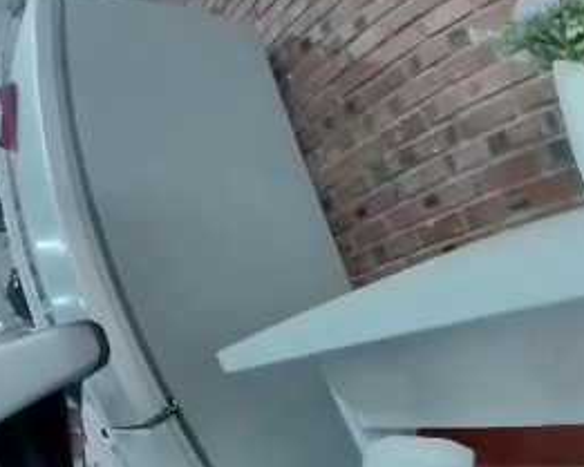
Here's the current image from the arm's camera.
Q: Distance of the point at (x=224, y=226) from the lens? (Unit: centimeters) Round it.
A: Looks like 67 cm.
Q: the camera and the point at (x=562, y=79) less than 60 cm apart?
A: Yes
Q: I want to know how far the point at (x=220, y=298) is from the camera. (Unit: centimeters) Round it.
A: Maybe 61 cm.
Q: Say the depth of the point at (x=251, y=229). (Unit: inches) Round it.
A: 28 in.
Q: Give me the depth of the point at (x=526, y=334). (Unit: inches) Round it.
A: The camera is 4 in from the point at (x=526, y=334).
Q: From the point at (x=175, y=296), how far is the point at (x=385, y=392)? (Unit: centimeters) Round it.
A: Roughly 45 cm.
